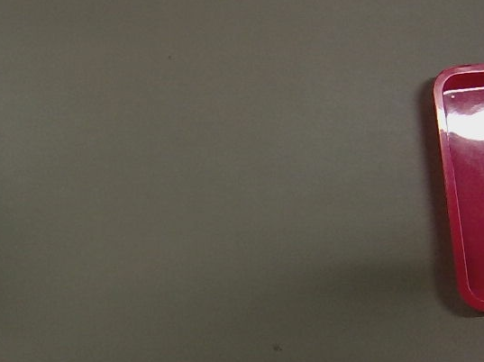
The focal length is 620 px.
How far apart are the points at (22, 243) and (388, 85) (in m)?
0.56
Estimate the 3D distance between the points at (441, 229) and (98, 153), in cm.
47.9
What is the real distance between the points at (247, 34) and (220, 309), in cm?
38.9
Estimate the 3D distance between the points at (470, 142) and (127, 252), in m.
0.50
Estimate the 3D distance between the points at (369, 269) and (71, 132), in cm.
45.4
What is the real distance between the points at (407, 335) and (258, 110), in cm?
36.9
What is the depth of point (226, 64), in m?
0.88
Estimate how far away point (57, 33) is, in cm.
88.3
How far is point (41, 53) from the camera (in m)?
0.88
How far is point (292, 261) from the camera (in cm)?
84.7
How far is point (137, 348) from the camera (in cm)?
83.6
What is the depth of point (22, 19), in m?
0.88
